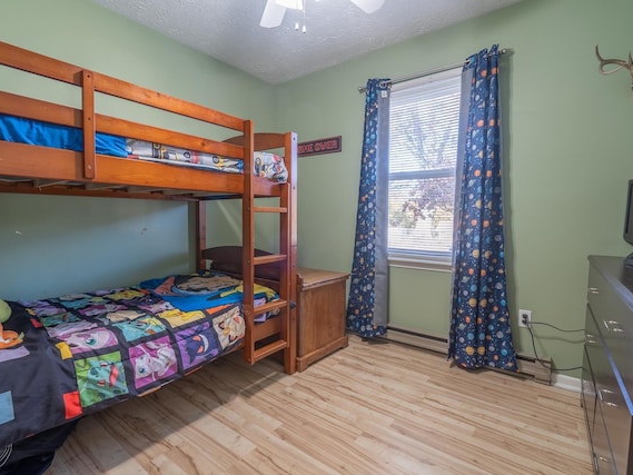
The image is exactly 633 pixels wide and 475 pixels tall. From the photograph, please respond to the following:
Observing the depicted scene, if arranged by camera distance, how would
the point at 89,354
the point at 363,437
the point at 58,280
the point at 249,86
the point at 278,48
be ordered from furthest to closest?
the point at 249,86
the point at 278,48
the point at 58,280
the point at 363,437
the point at 89,354

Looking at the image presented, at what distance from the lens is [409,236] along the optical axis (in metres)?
2.67

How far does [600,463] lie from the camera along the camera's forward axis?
1.24 m

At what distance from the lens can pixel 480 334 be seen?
2225mm

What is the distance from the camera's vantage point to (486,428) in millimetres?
1637

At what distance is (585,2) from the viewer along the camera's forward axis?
193cm

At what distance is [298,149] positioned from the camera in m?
3.25

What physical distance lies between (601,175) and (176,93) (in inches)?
120

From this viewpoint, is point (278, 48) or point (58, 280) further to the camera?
point (278, 48)

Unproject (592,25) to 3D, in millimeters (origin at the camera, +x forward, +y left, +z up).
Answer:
(1915, -1634, 1262)

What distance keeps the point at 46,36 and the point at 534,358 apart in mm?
3757

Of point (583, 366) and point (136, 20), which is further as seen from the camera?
point (136, 20)

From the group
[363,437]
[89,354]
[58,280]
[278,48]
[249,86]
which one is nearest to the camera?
[89,354]

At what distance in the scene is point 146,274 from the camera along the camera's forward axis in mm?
2472

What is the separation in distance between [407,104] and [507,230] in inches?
50.1

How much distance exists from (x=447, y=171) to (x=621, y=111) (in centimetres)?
98

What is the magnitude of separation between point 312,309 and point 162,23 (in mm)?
2403

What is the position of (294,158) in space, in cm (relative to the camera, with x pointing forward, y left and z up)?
(210, 15, 53)

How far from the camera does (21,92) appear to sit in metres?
1.80

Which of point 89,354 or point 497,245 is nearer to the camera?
point 89,354

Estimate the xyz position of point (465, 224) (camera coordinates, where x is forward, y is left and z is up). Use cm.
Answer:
(226, -106, 9)

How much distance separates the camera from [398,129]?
8.78 feet

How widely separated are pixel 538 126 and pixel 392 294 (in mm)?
1591
